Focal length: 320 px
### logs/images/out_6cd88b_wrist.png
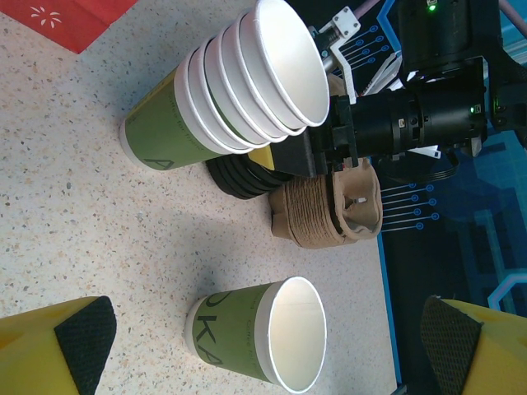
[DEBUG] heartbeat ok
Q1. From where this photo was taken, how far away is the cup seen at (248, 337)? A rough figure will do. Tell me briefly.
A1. The cup seen at (248, 337) sits about 242 millimeters away.

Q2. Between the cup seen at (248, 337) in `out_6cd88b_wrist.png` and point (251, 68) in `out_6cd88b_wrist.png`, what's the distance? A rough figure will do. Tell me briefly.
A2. The distance is about 190 millimeters.

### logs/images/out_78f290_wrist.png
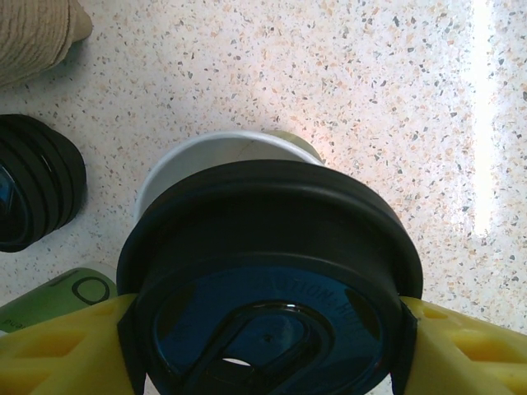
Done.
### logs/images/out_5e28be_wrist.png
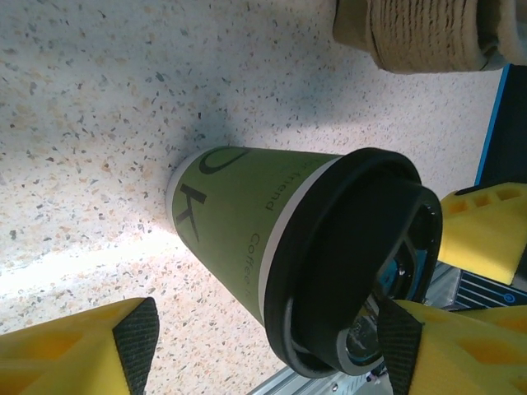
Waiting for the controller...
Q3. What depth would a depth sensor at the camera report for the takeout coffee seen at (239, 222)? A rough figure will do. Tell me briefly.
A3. The depth is 114 millimeters.

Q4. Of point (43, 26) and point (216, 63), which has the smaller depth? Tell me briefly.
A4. It looks like point (43, 26) is nearer.

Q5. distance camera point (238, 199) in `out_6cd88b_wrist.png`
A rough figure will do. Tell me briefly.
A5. 394 millimeters from the camera.

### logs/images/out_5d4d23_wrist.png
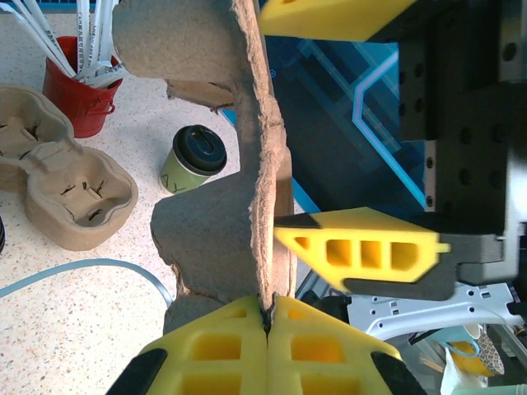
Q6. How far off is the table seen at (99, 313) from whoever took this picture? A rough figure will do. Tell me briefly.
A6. Its depth is about 409 millimeters.

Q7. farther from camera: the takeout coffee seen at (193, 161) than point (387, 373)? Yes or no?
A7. yes

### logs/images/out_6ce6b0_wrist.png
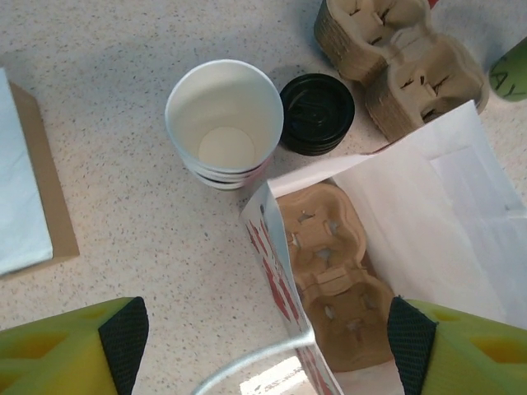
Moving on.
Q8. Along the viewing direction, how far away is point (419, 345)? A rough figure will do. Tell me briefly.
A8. Its depth is about 76 millimeters.

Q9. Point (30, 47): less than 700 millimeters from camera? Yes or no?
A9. yes

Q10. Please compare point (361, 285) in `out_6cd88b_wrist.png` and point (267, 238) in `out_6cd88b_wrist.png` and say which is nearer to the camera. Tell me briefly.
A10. Going with point (267, 238) in `out_6cd88b_wrist.png`.

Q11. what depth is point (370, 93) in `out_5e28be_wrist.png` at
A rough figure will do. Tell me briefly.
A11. Point (370, 93) in `out_5e28be_wrist.png` sits about 284 millimeters away.

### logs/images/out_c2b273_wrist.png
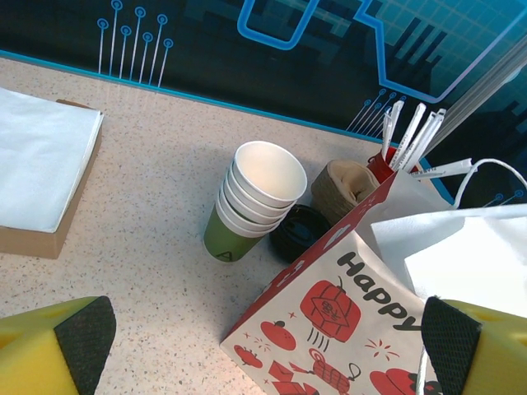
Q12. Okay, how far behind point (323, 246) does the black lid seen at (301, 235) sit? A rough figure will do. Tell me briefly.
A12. My estimate is 243 millimeters.

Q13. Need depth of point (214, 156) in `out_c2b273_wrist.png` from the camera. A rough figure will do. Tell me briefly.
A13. About 584 millimeters from the camera.

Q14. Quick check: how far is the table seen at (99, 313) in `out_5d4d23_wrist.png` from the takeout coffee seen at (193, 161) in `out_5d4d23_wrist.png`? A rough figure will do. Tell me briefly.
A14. Estimated: 238 millimeters.

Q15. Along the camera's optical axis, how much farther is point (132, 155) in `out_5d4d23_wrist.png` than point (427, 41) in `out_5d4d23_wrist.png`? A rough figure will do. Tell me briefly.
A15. Roughly 413 millimeters.

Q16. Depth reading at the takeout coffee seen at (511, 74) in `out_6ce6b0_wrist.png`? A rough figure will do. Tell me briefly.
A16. It's roughly 412 millimeters from the lens.

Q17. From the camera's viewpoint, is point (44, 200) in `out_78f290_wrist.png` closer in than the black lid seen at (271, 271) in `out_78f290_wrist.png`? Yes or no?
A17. no

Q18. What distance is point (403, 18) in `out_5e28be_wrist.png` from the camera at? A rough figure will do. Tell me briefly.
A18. Around 173 millimeters.

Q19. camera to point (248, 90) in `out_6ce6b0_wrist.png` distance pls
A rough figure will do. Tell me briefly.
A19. Roughly 258 millimeters from the viewpoint.

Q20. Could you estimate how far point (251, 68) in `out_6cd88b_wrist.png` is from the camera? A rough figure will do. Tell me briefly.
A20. Looks like 184 millimeters.

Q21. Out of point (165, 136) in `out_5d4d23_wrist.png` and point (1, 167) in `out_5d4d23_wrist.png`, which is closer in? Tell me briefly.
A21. Going with point (1, 167) in `out_5d4d23_wrist.png`.

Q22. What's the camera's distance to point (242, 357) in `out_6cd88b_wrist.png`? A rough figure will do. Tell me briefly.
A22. 247 millimeters, roughly.

